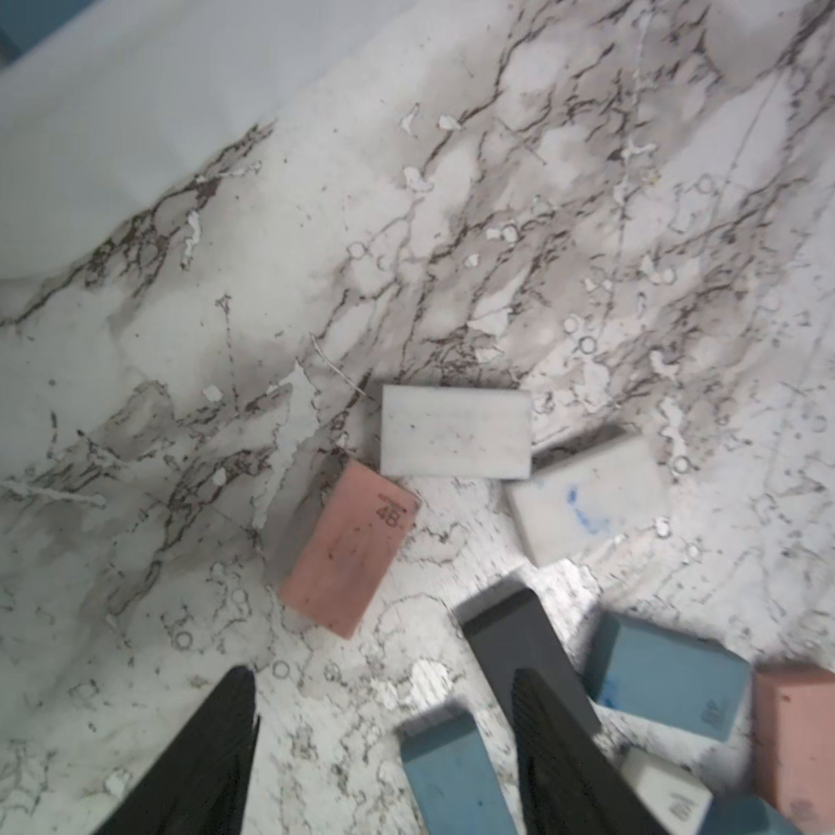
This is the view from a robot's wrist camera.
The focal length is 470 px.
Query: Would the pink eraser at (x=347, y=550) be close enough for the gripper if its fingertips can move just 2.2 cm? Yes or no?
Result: No.
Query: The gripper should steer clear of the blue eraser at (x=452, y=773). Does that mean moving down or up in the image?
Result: Up.
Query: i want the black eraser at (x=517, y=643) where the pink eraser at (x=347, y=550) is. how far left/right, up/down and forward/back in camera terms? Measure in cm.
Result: Left by 4.9 cm; up by 2.7 cm; back by 0.5 cm.
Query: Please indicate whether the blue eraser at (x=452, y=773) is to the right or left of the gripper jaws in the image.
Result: Right.
